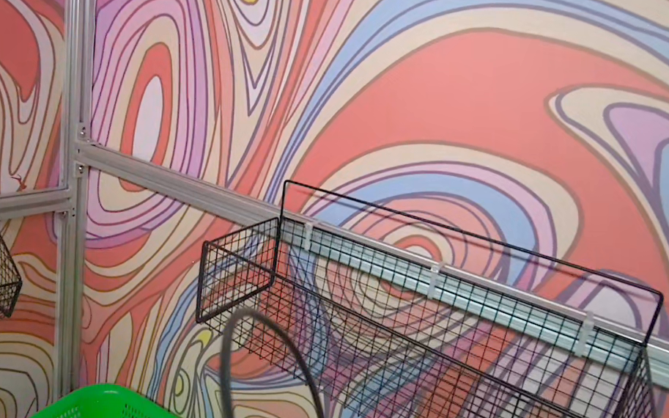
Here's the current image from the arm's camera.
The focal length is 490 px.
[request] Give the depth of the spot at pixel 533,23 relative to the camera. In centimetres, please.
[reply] 52.0 centimetres
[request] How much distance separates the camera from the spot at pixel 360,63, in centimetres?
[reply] 59.5 centimetres
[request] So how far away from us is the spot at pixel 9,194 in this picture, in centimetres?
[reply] 70.4 centimetres
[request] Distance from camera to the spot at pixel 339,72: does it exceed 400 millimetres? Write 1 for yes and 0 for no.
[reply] 1
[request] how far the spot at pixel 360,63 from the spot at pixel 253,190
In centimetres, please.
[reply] 21.2 centimetres
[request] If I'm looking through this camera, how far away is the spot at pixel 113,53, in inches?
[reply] 29.4 inches
